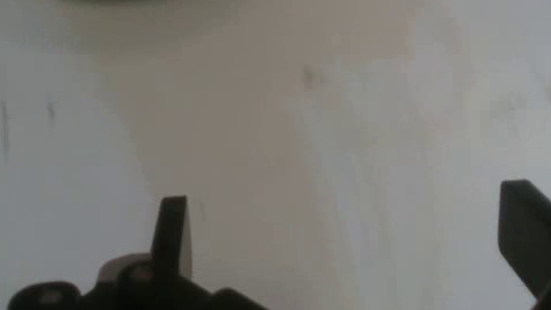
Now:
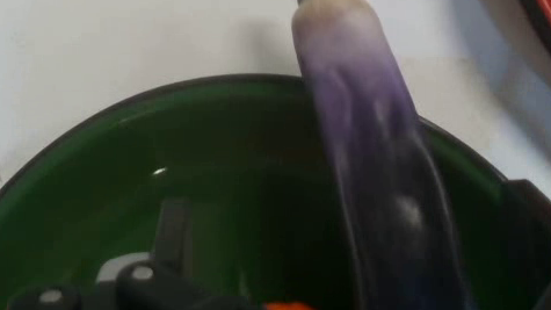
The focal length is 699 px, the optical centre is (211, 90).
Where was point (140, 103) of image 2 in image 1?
out of view
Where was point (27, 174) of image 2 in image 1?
out of view
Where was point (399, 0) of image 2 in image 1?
out of view
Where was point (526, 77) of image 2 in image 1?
out of view
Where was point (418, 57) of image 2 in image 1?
out of view
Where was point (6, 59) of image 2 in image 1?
out of view
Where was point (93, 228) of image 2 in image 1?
out of view
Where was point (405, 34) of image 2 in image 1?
out of view
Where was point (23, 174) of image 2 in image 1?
out of view
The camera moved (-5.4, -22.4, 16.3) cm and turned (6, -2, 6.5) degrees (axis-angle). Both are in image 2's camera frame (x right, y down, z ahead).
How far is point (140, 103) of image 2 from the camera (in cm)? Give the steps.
Same point in image 1: out of view, so can't triangulate
Estimated depth ≈ 25.7 cm
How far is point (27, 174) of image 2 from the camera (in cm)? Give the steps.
Same point in image 1: out of view, so can't triangulate
Estimated depth ≈ 25.6 cm
